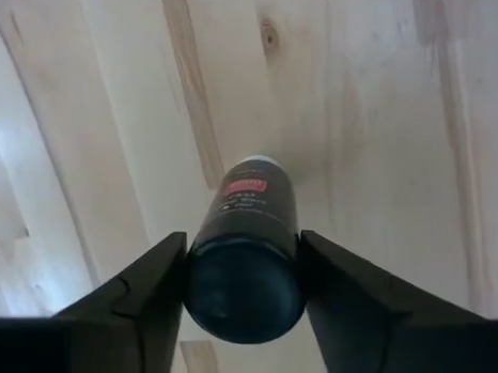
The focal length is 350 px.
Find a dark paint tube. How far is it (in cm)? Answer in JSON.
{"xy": [246, 245], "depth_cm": 8.2}
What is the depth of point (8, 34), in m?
0.195
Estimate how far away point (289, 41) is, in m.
0.158
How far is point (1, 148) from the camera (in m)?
0.218
